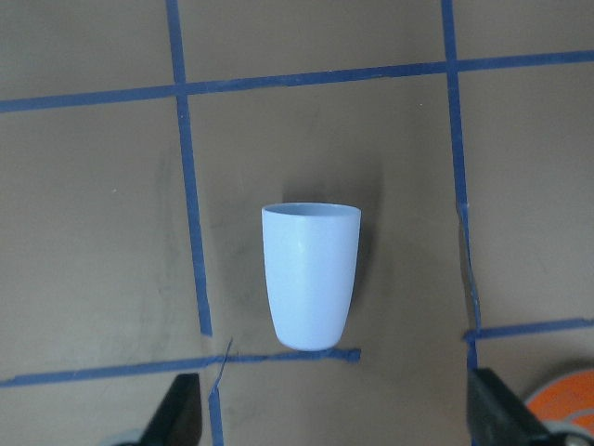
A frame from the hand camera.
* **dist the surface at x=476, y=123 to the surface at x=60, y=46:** 14.3 in.
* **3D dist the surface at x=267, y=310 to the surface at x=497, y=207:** 8.8 in.
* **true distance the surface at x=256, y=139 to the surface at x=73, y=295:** 8.3 in.
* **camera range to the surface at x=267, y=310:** 15.1 in.
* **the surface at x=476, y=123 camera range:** 14.9 in.
